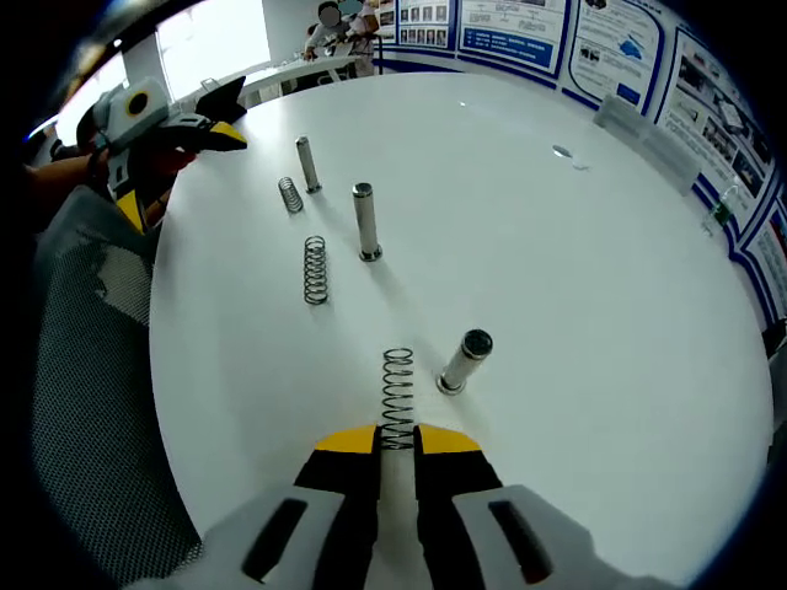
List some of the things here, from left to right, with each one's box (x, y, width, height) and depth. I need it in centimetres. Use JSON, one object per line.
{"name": "metal pin", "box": [296, 135, 26, 59], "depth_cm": 18.5}
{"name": "metal pin", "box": [353, 183, 29, 79], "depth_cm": 13.6}
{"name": "metal pin", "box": [437, 329, 56, 66], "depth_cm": 9.2}

